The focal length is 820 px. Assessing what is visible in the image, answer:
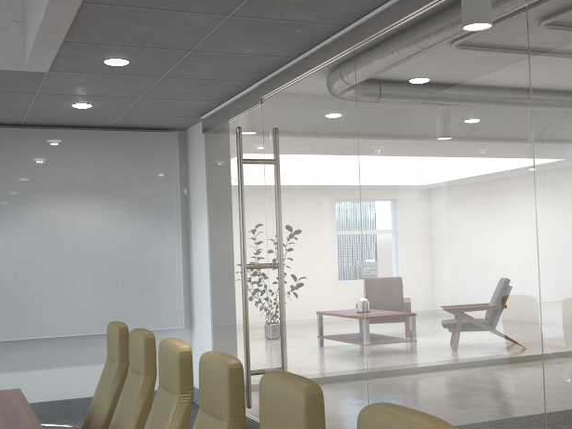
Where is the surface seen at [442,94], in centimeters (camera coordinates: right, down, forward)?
(96, -74, 505)

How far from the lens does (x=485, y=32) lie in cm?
462

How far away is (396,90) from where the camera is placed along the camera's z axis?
18.3 ft

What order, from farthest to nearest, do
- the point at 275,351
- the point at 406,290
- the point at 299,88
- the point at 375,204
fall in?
the point at 275,351 > the point at 299,88 > the point at 375,204 > the point at 406,290

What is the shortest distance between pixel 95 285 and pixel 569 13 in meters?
7.34

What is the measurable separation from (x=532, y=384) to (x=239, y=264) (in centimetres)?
482

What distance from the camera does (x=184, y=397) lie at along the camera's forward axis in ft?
13.4

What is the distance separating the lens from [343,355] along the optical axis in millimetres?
6399

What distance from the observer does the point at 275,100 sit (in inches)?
302

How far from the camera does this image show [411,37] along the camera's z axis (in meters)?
5.38

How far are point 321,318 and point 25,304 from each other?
176 inches

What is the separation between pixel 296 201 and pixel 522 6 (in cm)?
330

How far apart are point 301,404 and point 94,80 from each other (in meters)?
5.70

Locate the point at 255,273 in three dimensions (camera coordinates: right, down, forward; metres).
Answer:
(-0.30, 0.59, 8.27)

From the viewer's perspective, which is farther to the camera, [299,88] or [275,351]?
[275,351]

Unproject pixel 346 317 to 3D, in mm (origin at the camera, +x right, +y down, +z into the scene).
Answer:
(468, 798, 6343)

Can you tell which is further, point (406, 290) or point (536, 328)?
point (406, 290)

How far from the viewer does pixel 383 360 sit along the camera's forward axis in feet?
19.0

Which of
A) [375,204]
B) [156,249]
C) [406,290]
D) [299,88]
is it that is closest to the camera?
[406,290]

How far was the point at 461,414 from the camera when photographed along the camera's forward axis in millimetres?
4886

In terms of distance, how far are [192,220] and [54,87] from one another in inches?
120

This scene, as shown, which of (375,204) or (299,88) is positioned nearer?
(375,204)

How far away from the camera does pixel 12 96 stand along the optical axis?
27.3 ft
